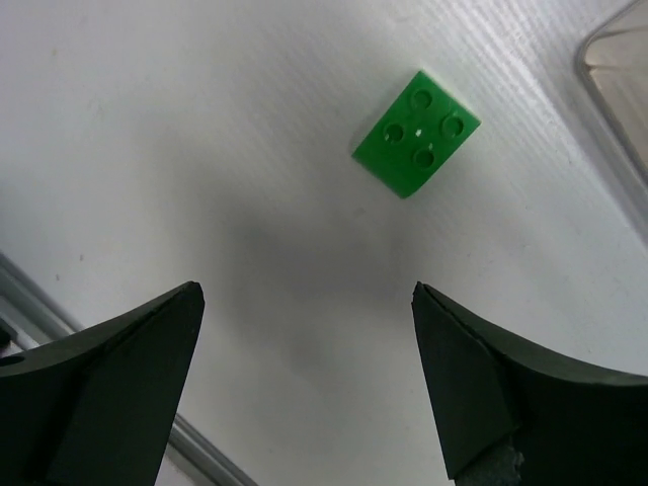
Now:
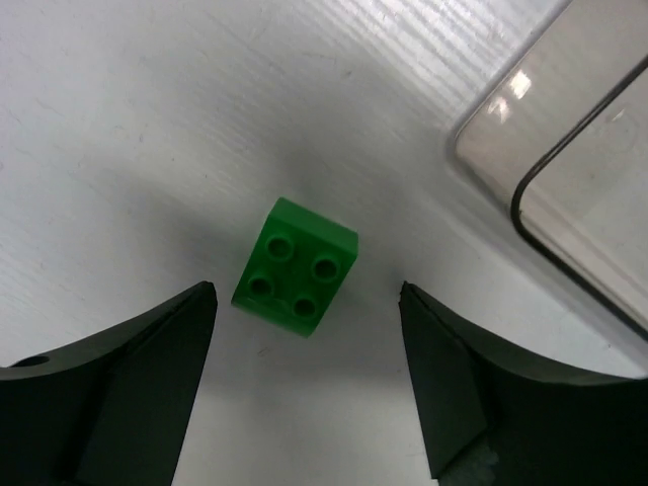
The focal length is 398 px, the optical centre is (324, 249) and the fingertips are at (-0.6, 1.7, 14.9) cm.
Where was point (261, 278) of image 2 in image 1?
[395, 126]
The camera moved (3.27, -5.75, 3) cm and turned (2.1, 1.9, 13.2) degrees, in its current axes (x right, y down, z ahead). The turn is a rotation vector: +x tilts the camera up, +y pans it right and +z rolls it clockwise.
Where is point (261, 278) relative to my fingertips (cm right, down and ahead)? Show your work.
Same point in image 1: (395, 126)
Lens distortion: small
With the camera's turn undone = (395, 126) rotated by (-2.1, -1.9, -13.2) degrees = (353, 131)
Disparity in y = 131 - 278 = -147 px
Pixels from centre = 131 - 249 = -118 px
Depth = (focal length * move down - pixels from centre * move ahead) / disparity = (398 * (-5.75) - (-118) * 3) / (-147) = (-2288.5 - (-354)) / (-147) = -1934.5 / (-147) = 13.2 cm
Right of the camera = (x - centre x) * depth / focal length = (261 - 324) * 13.2 / 398 = -2.1 cm
Down from the camera = (y - centre y) * depth / focal length = (278 - 249) * 13.2 / 398 = 1.0 cm
From the fingertips = (right, down, depth) - fingertips = (-2.1, 1.0, 13.2) - (-0.6, 1.7, 14.9) = (-1.5, -0.7, -1.7) cm
Between the fingers? maybe
